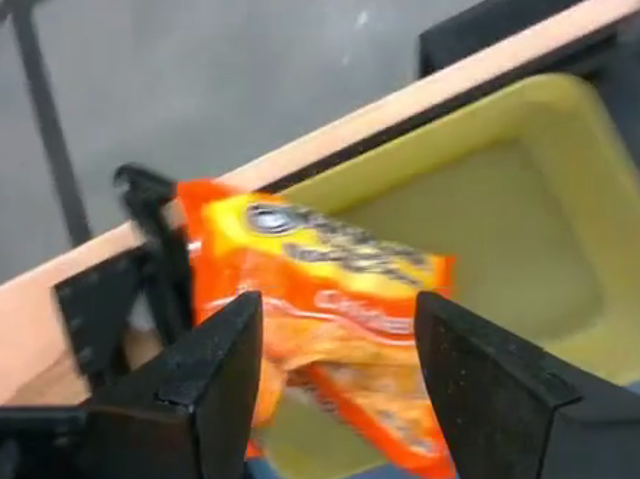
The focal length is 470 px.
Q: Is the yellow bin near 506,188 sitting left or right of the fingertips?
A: right
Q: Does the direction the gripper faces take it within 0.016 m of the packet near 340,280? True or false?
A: false
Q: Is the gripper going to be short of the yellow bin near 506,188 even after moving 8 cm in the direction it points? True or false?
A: true
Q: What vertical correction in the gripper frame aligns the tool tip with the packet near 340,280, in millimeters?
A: down: 26 mm
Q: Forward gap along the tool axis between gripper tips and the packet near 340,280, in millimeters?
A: 70 mm
